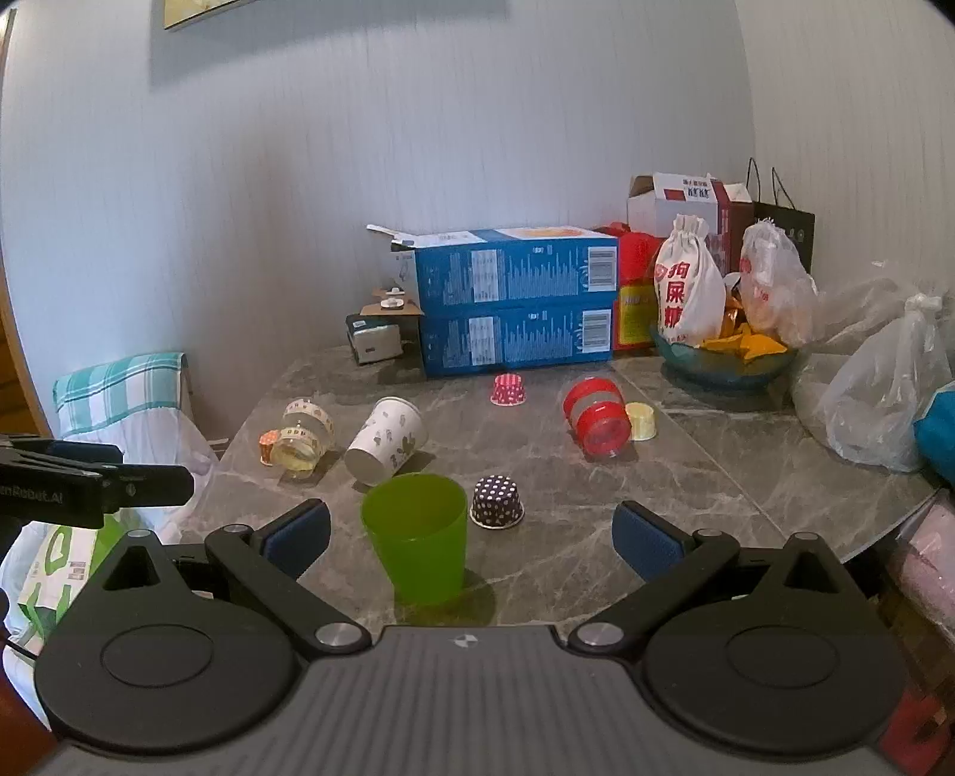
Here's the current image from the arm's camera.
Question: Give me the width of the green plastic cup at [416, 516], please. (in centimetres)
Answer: 6.1 centimetres or so.

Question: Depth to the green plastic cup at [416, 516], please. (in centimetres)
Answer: Depth: 31.4 centimetres.

